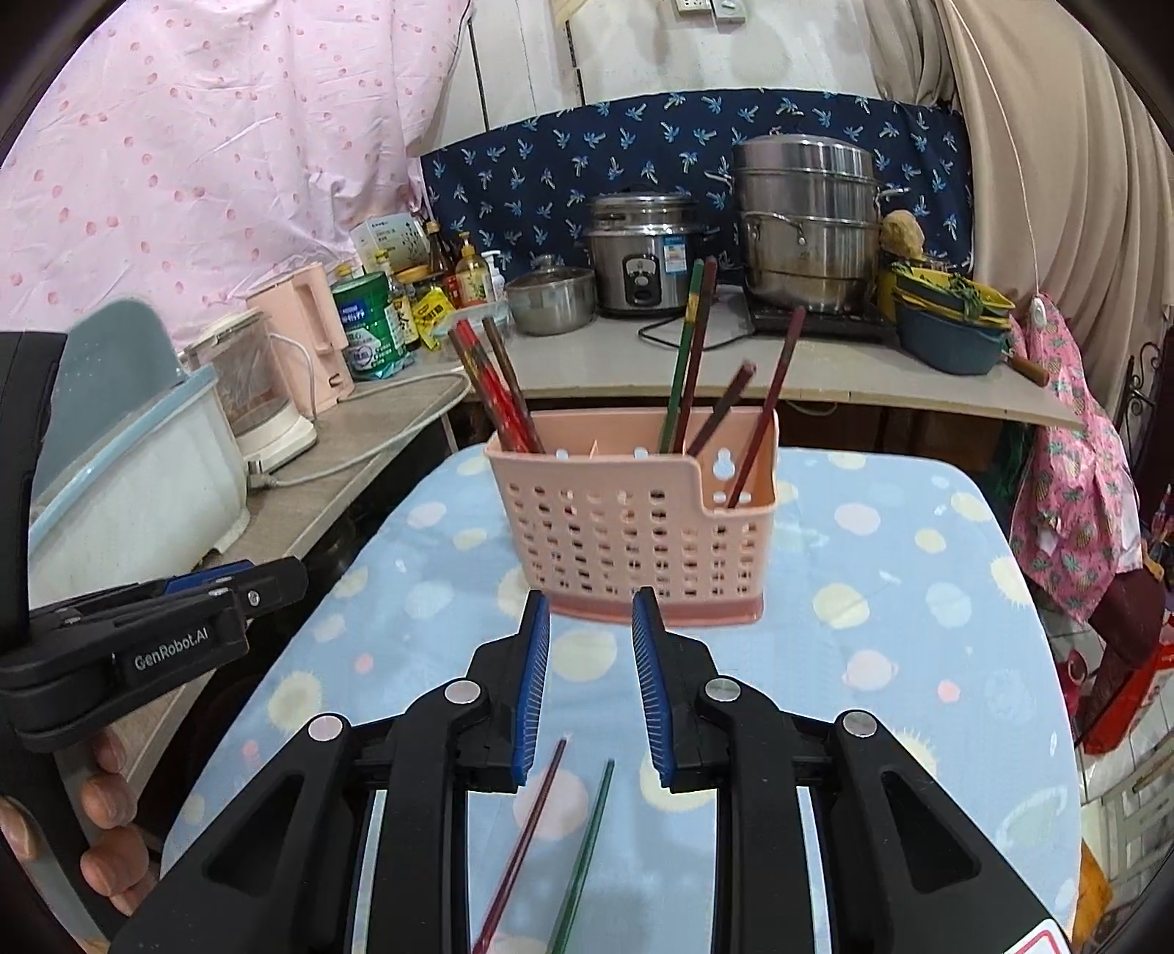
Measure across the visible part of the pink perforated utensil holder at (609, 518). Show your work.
True size ≈ 17.6 cm
Edges: (509, 519), (773, 515)
Size in the image = sqrt((773 - 509)^2 + (519 - 515)^2) = 264 px
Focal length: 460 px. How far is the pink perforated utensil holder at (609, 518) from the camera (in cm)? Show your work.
Depth = focal length * true size / size in the image = 460 * 17.6 / 264 = 30.7 cm
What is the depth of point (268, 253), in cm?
61.4
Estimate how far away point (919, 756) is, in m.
0.20
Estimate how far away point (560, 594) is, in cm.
34.6
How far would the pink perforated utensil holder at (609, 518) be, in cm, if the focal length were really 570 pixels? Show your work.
Depth = focal length * true size / size in the image = 570 * 17.6 / 264 = 38.0 cm
